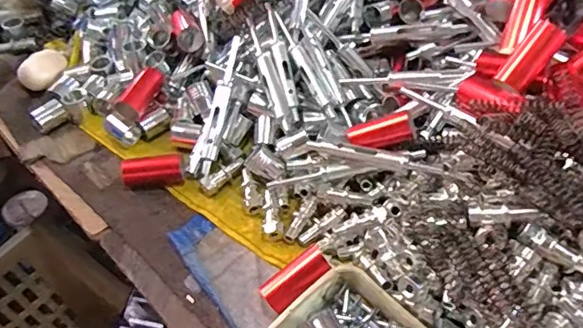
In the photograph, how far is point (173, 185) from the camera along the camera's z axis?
0.533m

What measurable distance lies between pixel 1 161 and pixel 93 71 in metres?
0.561

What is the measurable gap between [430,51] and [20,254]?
2.403 feet

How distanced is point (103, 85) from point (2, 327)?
1.867 ft

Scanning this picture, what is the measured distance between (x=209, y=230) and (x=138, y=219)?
0.251ft

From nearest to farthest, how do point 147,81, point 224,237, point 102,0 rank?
1. point 224,237
2. point 147,81
3. point 102,0

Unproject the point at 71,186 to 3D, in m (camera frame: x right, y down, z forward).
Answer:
(-0.239, 0.024, 0.546)

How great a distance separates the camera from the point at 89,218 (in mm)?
513

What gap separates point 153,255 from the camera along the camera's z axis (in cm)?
48.1

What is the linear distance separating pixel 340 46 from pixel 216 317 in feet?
1.059

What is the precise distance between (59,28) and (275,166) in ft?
1.359

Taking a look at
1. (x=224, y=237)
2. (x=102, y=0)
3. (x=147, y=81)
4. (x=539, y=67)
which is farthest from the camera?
(x=102, y=0)

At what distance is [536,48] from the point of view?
0.425 meters

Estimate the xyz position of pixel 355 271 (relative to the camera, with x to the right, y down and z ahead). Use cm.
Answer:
(5.3, 8.9, 41.7)

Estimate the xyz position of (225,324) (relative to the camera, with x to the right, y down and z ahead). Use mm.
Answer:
(-57, 138, 431)

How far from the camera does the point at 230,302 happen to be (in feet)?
1.460

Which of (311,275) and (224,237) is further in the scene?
(224,237)

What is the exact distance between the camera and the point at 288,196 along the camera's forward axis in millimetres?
512

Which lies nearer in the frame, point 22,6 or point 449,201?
point 449,201

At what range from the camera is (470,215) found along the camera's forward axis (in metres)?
0.413

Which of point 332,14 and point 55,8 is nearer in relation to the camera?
point 332,14

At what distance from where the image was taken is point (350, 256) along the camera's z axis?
460mm

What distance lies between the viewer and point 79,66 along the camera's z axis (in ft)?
2.107
